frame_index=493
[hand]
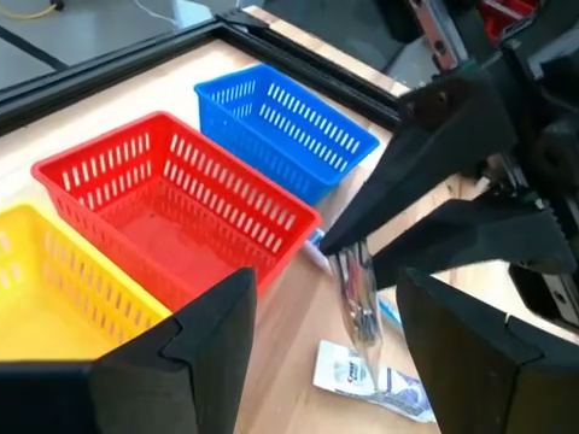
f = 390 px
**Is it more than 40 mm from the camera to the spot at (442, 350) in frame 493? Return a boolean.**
True

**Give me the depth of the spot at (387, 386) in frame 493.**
Approx. 248 mm

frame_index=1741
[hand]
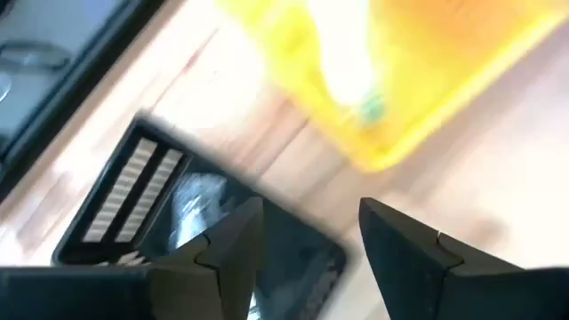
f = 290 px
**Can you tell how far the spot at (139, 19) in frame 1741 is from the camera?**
Approx. 254 mm

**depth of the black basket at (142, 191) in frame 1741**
Approx. 205 mm

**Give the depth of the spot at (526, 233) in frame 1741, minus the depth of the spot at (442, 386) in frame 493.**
82 mm

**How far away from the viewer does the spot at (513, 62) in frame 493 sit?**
Approx. 132 mm

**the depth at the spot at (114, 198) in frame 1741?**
Approx. 191 mm

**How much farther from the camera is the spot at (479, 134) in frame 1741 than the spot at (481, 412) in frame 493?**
110 mm

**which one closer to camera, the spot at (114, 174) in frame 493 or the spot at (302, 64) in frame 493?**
The spot at (114, 174) in frame 493

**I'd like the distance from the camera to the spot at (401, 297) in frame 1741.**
Approx. 76 mm

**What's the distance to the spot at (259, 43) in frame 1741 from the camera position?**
Approx. 161 mm

